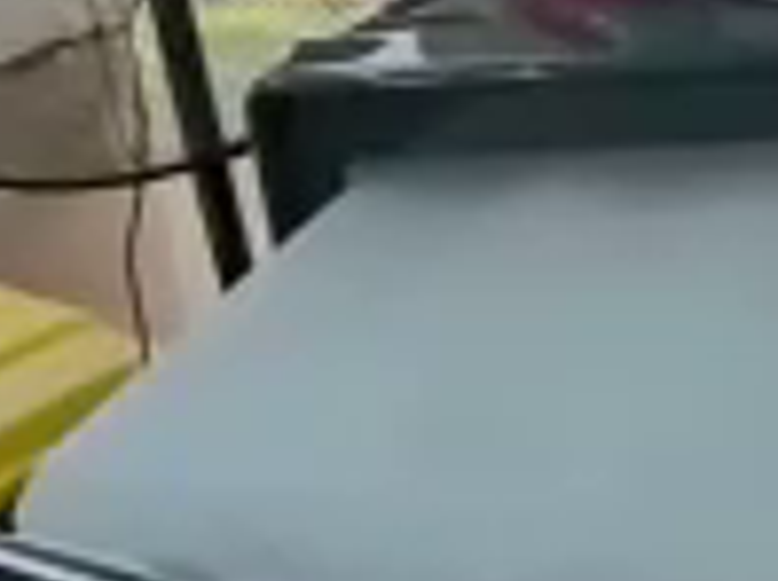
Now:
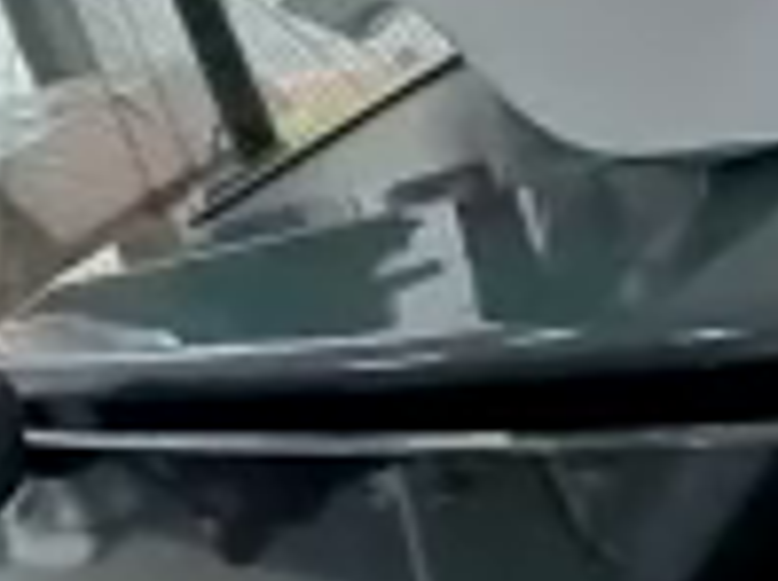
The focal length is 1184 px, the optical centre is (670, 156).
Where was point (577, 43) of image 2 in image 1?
out of view
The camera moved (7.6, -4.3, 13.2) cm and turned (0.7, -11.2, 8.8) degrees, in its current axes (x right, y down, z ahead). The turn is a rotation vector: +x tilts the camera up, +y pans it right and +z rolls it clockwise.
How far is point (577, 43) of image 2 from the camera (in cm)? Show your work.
In image 1: out of view, so can't triangulate
Depth by eye ≈ 12.4 cm
